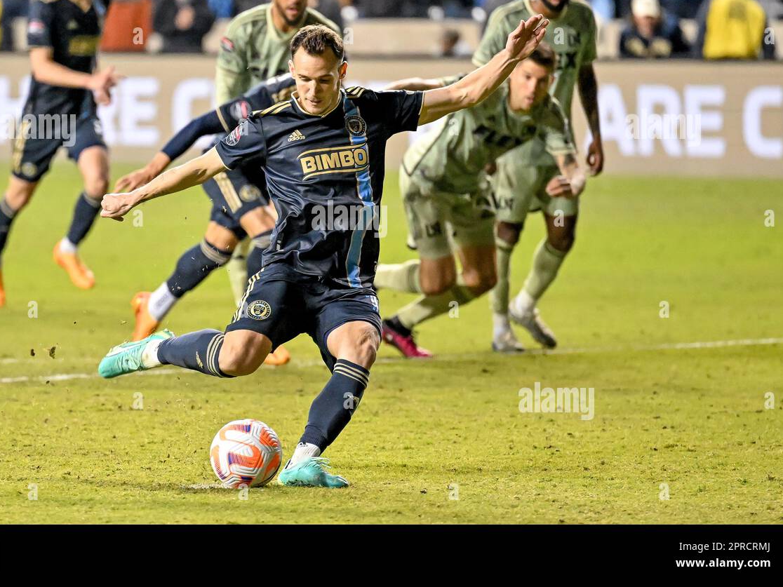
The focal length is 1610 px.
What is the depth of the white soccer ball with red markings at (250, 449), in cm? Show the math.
Edges: (209, 453), (282, 453)
Actual size: about 29.8 cm
Size in pixels = 282 - 209 = 73 px
Distance = focal length * actual size / size in pixels = 1610 * 29.8 / 73 = 657.2 cm
